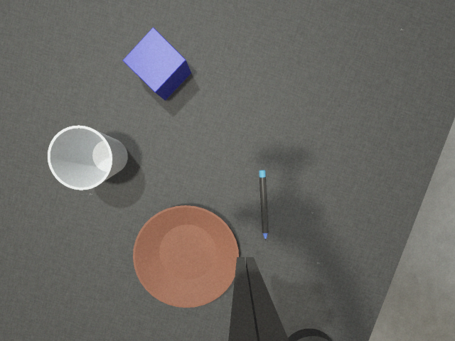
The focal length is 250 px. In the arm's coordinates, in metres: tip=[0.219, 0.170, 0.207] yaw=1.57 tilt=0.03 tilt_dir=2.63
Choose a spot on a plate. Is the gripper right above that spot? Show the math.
Plate: at (186, 256)
Where the gripper would land: (232, 195)
Error right in the picture ≈ -0.075 m
Error up in the picture ≈ -0.095 m
Picture right, in the arm's axes = (cos(yaw), sin(yaw)) = (cos(1.57), sin(1.57)) = (0.001, 1.000)
Picture up, in the arm's axes = (-sin(yaw), cos(yaw)) = (-1.000, 0.001)
Move = error right × picture right + error up × picture up = -0.075 × (0.001, 1.000) + (-0.095) × (-1.000, 0.001) = (0.095, -0.075) m
Target = tip + move = (0.219, 0.170) + (0.095, -0.075) = (0.314, 0.095) m
Length of the move = √(0.095² + (-0.075)²) = 0.121 m
Lined up (within 0.02 m)? 0.121 ≥ 0.02, so no
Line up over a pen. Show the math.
Pen: at (263, 202)
Where the gripper would land: (232, 195)
Error right in the picture ≈ 0.048 m
Error up in the picture ≈ -0.010 m
Picture right, in the arm's axes = (cos(yaw), sin(yaw)) = (cos(1.57), sin(1.57)) = (0.001, 1.000)
Picture up, in the arm's axes = (-sin(yaw), cos(yaw)) = (-1.000, 0.001)
Move = error right × picture right + error up × picture up = 0.048 × (0.001, 1.000) + (-0.010) × (-1.000, 0.001) = (0.010, 0.048) m
Target = tip + move = (0.219, 0.170) + (0.010, 0.048) = (0.229, 0.218) m
Length of the move = √(0.010² + 0.048²) = 0.049 m
Lined up before the move (within 0.02 m)? 0.049 ≥ 0.02, so no
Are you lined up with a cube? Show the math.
Cube: at (157, 64)
Where the gripper would land: (232, 195)
Error right in the picture ≈ -0.094 m
Error up in the picture ≈ 0.183 m
Picture right, in the arm's axes = (cos(yaw), sin(yaw)) = (cos(1.57), sin(1.57)) = (0.001, 1.000)
Picture up, in the arm's axes = (-sin(yaw), cos(yaw)) = (-1.000, 0.001)
Move = error right × picture right + error up × picture up = -0.094 × (0.001, 1.000) + 0.183 × (-1.000, 0.001) = (-0.183, -0.094) m
Target = tip + move = (0.219, 0.170) + (-0.183, -0.094) = (0.036, 0.076) m
Length of the move = √((-0.183)² + (-0.094)²) = 0.206 m
Lined up (within 0.02 m)? 0.206 ≥ 0.02, so no
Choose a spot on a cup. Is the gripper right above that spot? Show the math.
Cup: at (85, 157)
Where the gripper would land: (232, 195)
Error right in the picture ≈ -0.215 m
Error up in the picture ≈ 0.066 m
Picture right, in the arm's axes = (cos(yaw), sin(yaw)) = (cos(1.57), sin(1.57)) = (0.001, 1.000)
Picture up, in the arm's axes = (-sin(yaw), cos(yaw)) = (-1.000, 0.001)
Move = error right × picture right + error up × picture up = -0.215 × (0.001, 1.000) + 0.066 × (-1.000, 0.001) = (-0.066, -0.215) m
Target = tip + move = (0.219, 0.170) + (-0.066, -0.215) = (0.153, -0.045) m
Length of the move = √((-0.066)² + (-0.215)²) = 0.225 m
Lined up (within 0.02 m)? 0.225 ≥ 0.02, so no
